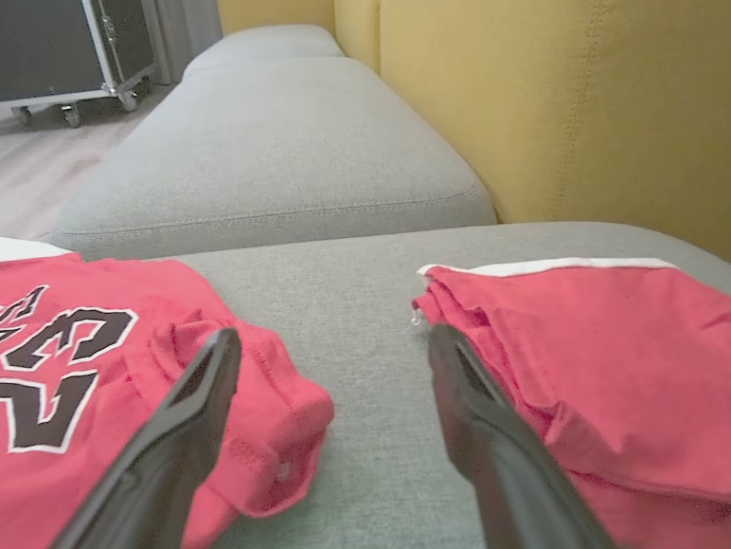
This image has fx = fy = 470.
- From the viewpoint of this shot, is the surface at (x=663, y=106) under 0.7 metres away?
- Yes.
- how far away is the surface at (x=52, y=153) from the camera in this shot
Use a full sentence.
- In this image, the depth of the surface at (x=52, y=153) is roughly 1.944 metres.
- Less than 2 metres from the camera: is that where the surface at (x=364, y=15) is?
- Yes.
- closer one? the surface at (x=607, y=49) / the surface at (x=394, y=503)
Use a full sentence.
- Between the surface at (x=607, y=49) and the surface at (x=394, y=503), the one that comes first in depth is the surface at (x=394, y=503).
